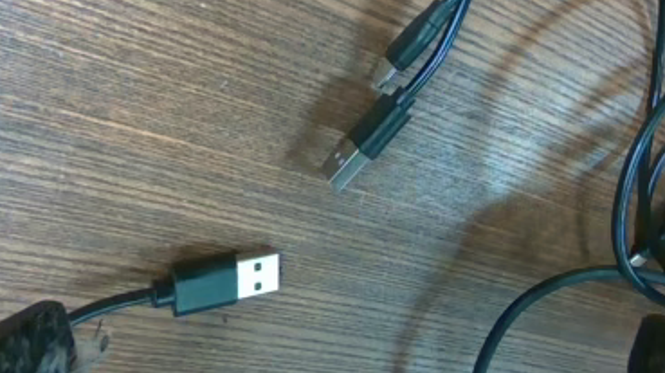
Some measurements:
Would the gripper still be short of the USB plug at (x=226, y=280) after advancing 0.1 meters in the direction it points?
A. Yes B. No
B. No
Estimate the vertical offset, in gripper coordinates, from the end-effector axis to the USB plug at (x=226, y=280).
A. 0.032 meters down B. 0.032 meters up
A. 0.032 meters down
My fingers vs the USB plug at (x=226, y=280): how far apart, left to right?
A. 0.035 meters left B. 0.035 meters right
A. 0.035 meters left
